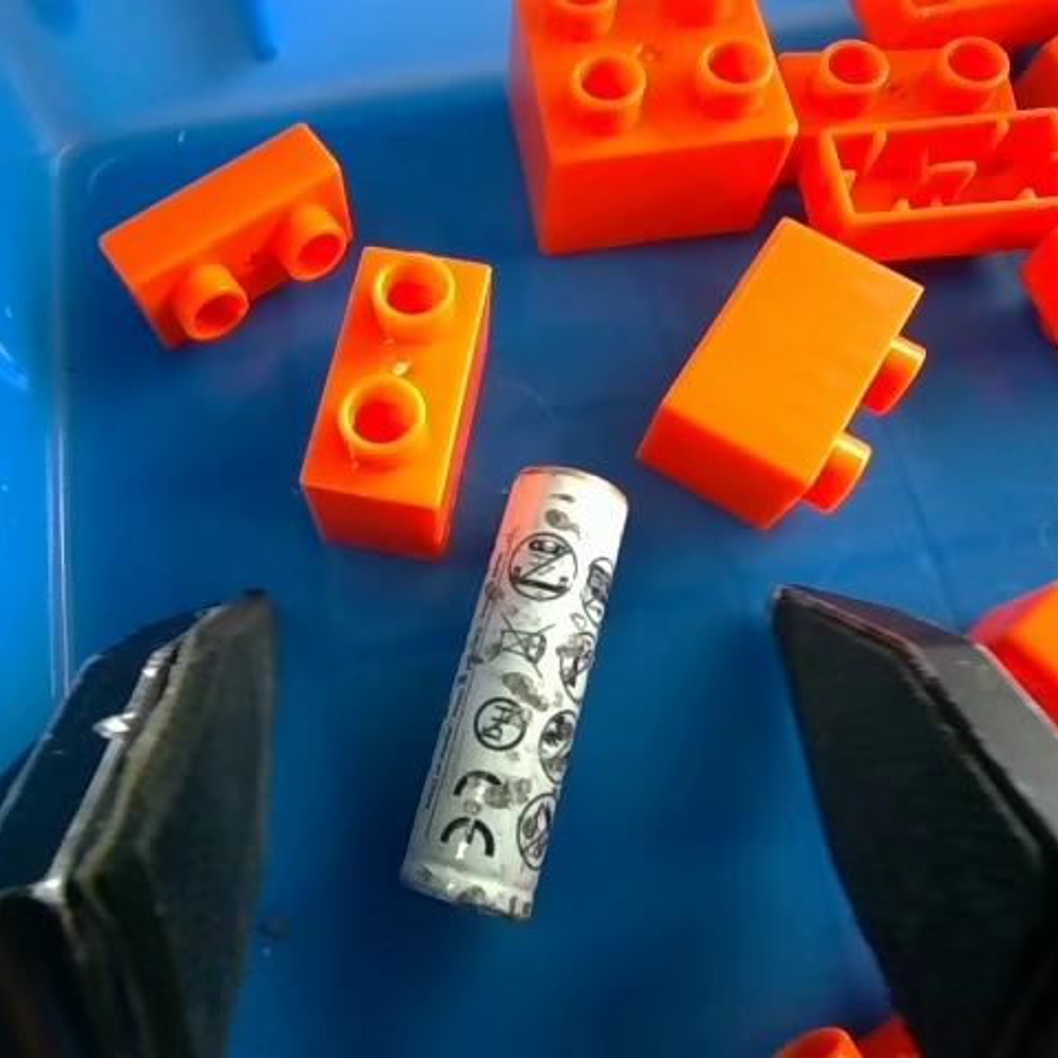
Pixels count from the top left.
the silver battery at (x=523, y=684) tip-to-tip length ... 5 cm
camera depth of the silver battery at (x=523, y=684) ... 9 cm
